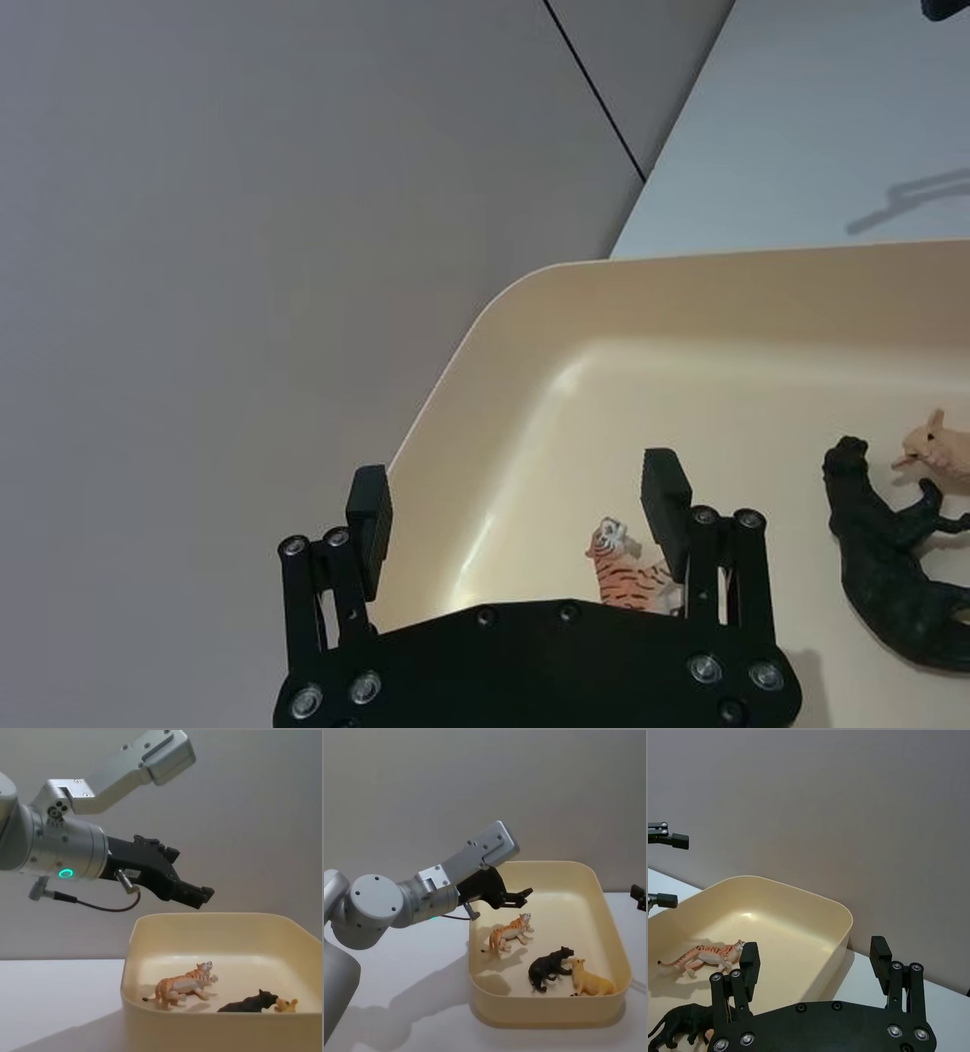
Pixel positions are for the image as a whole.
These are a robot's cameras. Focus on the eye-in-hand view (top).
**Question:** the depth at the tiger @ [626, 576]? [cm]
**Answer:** 28.9 cm

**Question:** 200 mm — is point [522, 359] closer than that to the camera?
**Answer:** No

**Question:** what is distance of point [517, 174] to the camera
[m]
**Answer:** 0.395 m

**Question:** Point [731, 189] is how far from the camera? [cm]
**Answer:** 44.5 cm

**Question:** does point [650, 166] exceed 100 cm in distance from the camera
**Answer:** No

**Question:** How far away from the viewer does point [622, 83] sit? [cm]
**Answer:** 47.7 cm

